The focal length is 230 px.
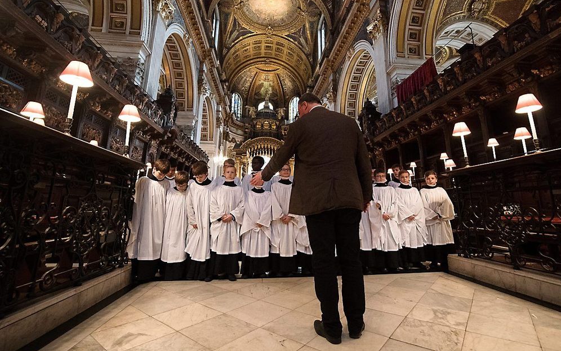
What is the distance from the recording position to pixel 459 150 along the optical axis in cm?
661

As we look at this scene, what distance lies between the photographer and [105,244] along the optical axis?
214 centimetres

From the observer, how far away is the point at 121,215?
7.94ft

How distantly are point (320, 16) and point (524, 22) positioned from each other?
55.4 feet

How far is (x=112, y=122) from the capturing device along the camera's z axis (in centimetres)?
599

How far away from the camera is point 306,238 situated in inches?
124

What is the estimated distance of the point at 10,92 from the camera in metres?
3.58

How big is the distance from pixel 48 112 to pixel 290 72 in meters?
22.4

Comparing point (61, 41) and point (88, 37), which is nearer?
point (61, 41)

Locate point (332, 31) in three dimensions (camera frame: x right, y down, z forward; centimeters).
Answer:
(336, -927, 1461)

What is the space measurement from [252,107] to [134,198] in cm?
2389

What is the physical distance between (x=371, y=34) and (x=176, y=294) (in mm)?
11393

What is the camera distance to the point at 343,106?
1377 cm

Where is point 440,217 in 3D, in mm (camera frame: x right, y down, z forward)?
(2525, 668, 3603)

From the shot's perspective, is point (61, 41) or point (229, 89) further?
point (229, 89)

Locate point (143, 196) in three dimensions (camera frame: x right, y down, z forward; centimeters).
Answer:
(-173, 27, 285)

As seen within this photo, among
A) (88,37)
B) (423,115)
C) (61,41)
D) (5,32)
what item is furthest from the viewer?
(423,115)

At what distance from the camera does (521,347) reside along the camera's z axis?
136 cm

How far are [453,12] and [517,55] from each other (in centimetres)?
849

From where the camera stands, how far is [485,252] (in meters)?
2.68

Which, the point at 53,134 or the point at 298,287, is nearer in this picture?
the point at 53,134

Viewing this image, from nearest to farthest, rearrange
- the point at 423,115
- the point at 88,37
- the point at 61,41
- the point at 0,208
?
the point at 0,208
the point at 61,41
the point at 88,37
the point at 423,115

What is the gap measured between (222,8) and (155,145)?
1449cm
